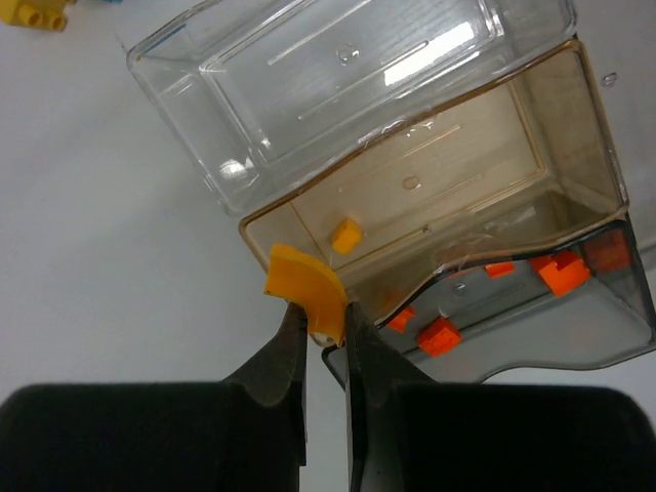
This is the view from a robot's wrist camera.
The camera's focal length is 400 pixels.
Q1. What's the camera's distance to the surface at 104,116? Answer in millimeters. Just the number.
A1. 229

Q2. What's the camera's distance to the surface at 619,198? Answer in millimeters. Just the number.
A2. 173

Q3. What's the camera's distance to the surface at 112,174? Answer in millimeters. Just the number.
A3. 243

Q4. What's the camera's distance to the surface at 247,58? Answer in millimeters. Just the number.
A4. 215

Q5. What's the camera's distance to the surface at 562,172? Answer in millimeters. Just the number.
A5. 223

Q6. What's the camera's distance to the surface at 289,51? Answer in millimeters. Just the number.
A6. 213

